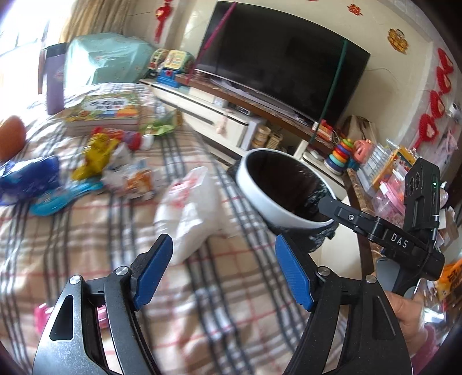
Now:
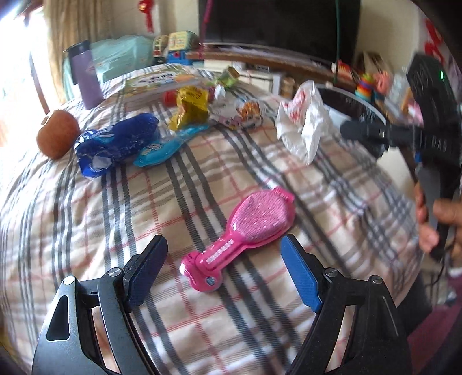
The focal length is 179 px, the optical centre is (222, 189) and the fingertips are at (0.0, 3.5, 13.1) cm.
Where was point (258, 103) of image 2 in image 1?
[153, 173]
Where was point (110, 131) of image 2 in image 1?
[20, 171]
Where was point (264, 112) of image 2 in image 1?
[160, 183]
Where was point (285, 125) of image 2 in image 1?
[168, 210]
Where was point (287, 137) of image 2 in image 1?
[164, 225]
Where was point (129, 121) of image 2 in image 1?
[38, 164]
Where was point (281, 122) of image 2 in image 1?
[166, 205]
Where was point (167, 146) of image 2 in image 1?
[57, 200]
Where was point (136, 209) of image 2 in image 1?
[22, 250]
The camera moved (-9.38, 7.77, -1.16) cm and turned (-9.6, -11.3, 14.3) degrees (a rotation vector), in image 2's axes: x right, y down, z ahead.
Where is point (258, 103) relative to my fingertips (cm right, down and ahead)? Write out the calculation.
In image 1: (153, 173)
Lens distortion: too large to triangulate
Depth ≈ 21.1 cm
Right of the camera ≈ 4.8 cm
Down from the camera ≈ -11.3 cm
From the fingertips = (right, down, depth) − fingertips = (4.8, -11.3, 21.1) − (0.0, 3.5, 13.1) = (4.8, -14.8, 8.0) cm
Would closing now pinch that exact spot? no
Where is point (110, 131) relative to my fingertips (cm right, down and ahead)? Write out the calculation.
In image 1: (20, 171)
Lens distortion: too large to triangulate
Depth ≈ 15.7 cm
Right of the camera ≈ -12.0 cm
Down from the camera ≈ -6.3 cm
From the fingertips = (right, down, depth) − fingertips = (-12.0, -6.3, 15.7) − (0.0, 3.5, 13.1) = (-12.0, -9.8, 2.6) cm
Would closing now pinch that exact spot? no
